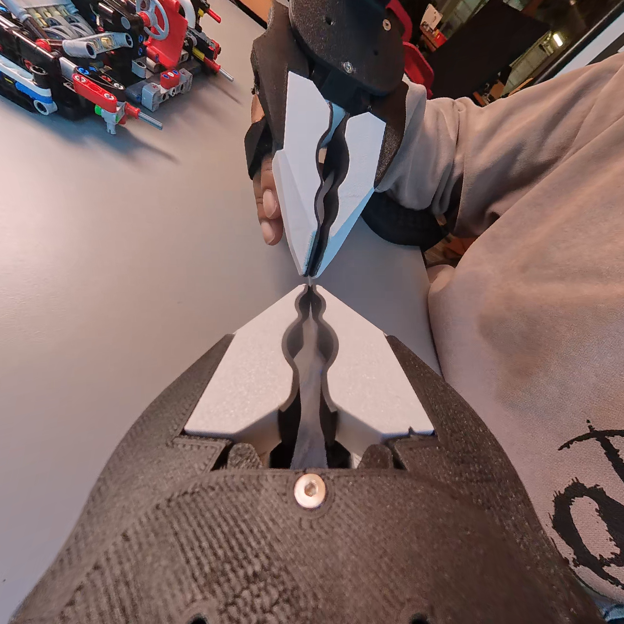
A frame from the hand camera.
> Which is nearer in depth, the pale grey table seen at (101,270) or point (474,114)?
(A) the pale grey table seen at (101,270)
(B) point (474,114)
(A) the pale grey table seen at (101,270)
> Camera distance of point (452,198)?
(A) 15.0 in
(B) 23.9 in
(A) 15.0 in
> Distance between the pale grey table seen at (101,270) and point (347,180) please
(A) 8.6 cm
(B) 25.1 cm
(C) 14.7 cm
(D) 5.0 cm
(C) 14.7 cm
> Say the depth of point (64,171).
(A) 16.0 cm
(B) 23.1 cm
(A) 16.0 cm
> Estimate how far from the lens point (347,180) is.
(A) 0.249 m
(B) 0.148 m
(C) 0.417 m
(B) 0.148 m
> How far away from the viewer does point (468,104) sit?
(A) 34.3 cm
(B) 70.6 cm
(A) 34.3 cm
